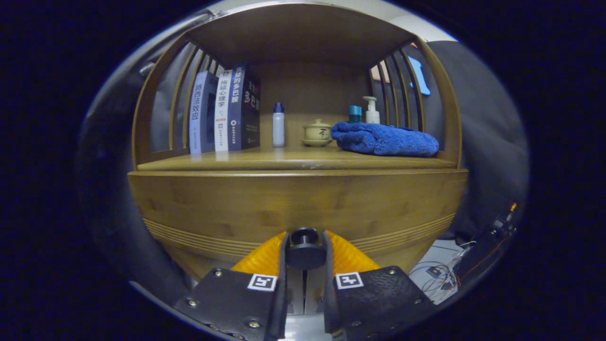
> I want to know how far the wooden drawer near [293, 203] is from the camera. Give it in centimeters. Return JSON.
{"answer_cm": 14}
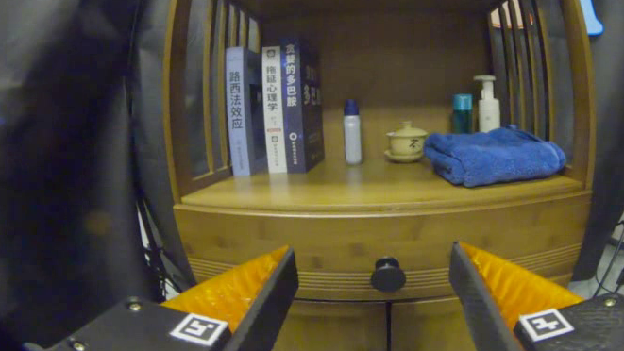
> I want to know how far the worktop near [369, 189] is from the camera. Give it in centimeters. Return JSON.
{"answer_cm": 40}
